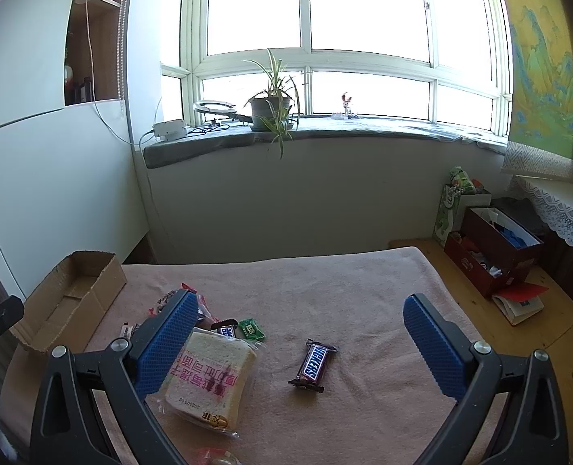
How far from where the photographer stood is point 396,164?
78.8 centimetres

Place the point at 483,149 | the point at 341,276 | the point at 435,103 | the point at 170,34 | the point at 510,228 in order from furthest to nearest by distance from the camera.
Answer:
the point at 435,103
the point at 170,34
the point at 483,149
the point at 510,228
the point at 341,276

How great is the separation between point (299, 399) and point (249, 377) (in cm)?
6.6

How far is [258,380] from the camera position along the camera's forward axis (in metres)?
0.255

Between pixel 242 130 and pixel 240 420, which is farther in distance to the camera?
pixel 242 130

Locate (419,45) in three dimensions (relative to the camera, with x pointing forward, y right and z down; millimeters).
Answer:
(1156, 899, -1276)

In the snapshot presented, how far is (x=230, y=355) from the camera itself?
245 mm

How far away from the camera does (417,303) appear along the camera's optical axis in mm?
93

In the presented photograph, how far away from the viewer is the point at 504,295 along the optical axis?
541 mm

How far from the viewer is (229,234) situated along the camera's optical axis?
0.883m

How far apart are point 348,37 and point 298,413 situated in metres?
1.749

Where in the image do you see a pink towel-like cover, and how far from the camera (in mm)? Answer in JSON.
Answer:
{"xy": [338, 290], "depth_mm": 381}

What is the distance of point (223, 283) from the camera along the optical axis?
1.363ft

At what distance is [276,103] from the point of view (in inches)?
28.23

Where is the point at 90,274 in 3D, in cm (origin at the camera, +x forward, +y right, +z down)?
(42.0, -43.6, 9.9)

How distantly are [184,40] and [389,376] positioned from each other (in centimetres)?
174.4

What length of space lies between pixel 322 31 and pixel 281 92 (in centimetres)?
92.1

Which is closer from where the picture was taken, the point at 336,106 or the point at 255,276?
the point at 255,276
